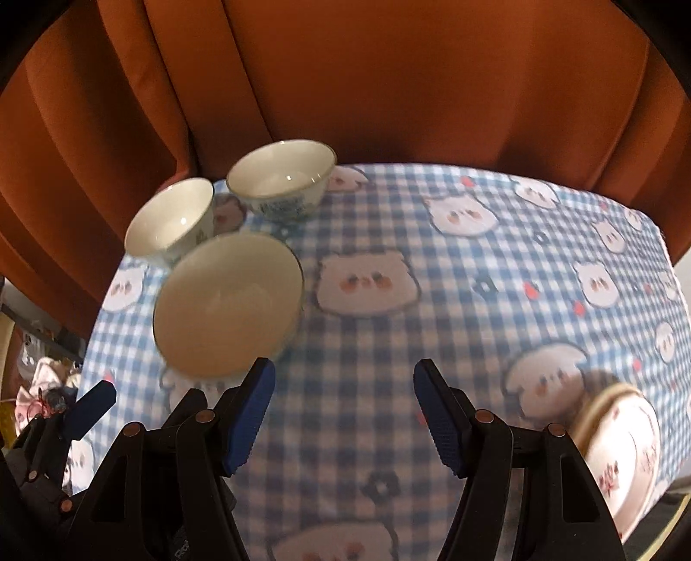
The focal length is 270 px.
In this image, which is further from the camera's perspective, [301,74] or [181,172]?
[181,172]

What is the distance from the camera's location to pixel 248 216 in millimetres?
326

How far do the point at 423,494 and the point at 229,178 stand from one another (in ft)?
1.197

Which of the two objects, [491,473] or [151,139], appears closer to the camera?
[491,473]

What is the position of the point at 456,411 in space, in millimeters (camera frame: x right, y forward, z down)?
(37, 77, 38)

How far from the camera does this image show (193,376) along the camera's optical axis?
0.490 ft

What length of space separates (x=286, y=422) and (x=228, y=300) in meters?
0.117

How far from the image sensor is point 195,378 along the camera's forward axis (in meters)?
0.149

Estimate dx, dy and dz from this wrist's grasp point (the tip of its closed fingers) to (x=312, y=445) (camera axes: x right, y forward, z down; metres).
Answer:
(-0.026, 0.059, 0.083)

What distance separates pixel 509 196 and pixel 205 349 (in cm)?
44.0

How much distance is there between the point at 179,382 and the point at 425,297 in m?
0.258

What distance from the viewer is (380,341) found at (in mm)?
232

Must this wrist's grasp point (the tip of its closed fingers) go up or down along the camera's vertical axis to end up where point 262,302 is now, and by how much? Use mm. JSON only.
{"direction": "up", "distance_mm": 31}

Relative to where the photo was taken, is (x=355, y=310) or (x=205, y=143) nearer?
(x=355, y=310)

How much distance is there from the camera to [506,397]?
0.194 metres

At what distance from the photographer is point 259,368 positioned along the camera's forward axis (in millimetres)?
103

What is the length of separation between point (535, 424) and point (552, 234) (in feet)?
0.881

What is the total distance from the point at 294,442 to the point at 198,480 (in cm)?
16.0

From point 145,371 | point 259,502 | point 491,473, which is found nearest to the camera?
point 491,473

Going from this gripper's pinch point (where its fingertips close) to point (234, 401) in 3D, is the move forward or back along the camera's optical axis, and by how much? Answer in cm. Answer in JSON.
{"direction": "back", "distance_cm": 4.7}

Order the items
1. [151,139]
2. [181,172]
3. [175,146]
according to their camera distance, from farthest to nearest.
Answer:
[151,139] > [181,172] > [175,146]

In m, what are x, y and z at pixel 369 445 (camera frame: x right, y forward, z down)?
(0.020, 0.186, 0.118)

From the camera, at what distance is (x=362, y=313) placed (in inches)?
9.70

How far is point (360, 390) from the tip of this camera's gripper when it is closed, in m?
0.092

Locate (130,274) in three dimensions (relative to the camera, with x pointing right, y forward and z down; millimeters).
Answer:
(-310, 294, -32)

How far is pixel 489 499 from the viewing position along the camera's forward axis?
0.041 meters

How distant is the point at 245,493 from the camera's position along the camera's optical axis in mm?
165
